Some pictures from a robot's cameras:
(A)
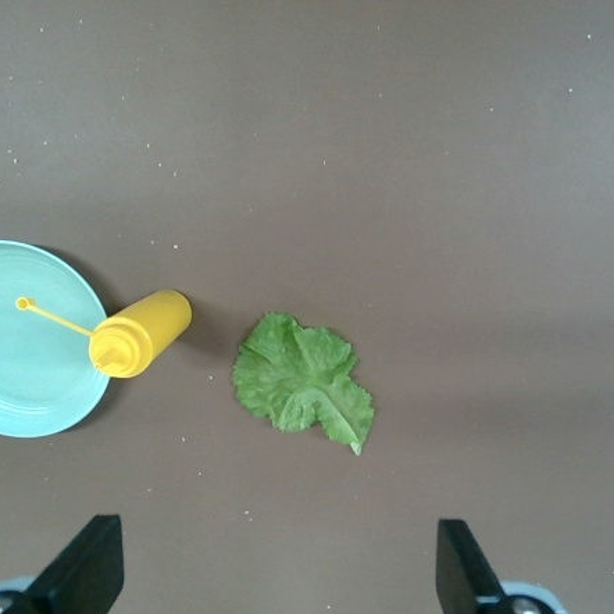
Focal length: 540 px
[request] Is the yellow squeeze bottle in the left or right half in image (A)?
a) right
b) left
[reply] b)
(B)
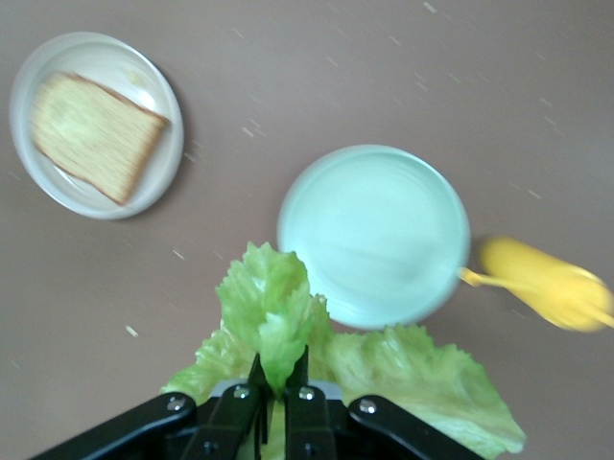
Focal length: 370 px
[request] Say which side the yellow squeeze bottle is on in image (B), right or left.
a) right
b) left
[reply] a)
